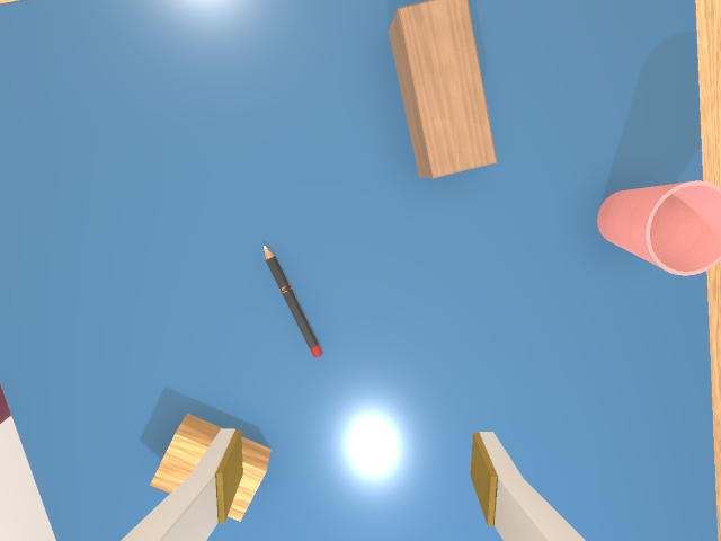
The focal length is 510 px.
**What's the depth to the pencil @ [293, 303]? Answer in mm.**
444

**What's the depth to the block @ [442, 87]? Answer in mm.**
363

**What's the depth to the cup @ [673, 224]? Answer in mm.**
425

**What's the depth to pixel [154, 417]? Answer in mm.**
466

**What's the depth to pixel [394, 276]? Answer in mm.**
453

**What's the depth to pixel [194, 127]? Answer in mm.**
418

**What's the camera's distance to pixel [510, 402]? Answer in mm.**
485

